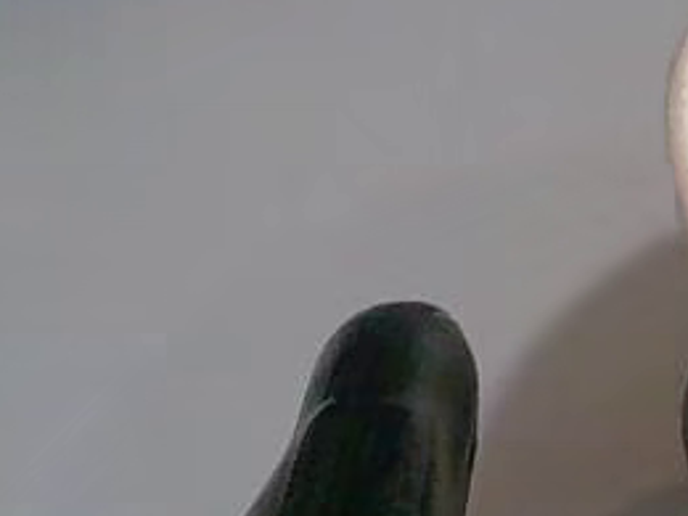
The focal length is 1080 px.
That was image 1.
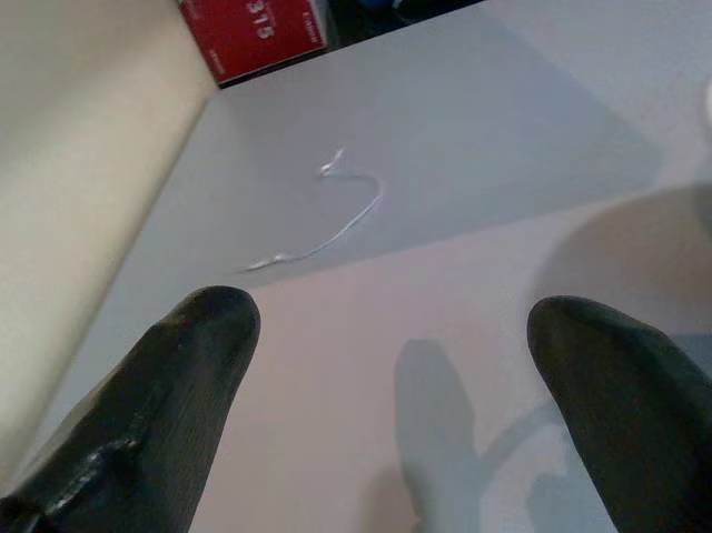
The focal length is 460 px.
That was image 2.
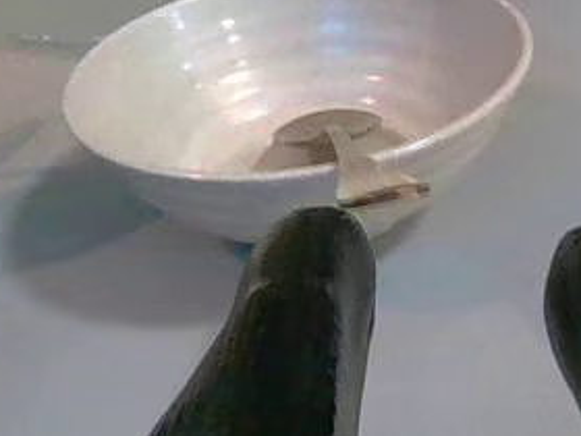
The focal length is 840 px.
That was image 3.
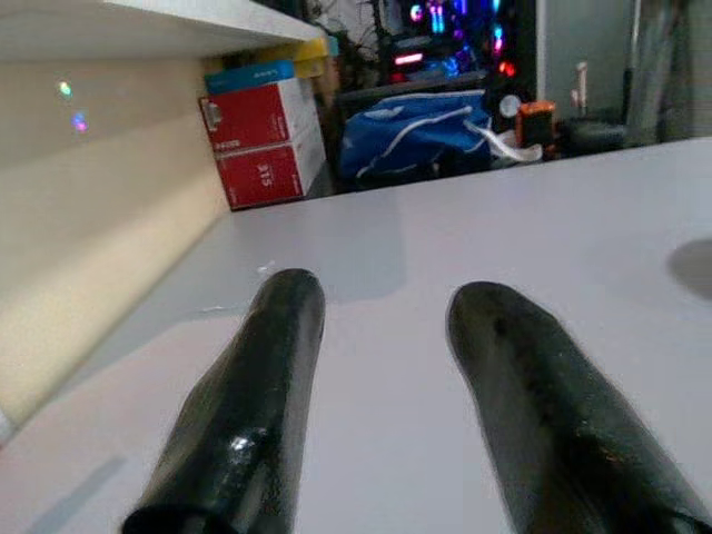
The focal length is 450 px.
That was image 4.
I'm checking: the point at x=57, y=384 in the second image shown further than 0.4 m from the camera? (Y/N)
N
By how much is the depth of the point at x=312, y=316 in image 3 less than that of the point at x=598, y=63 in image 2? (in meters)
0.238 m
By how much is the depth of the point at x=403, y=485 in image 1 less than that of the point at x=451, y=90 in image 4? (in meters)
1.016 m
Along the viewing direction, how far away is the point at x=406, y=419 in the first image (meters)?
approximately 0.079 m
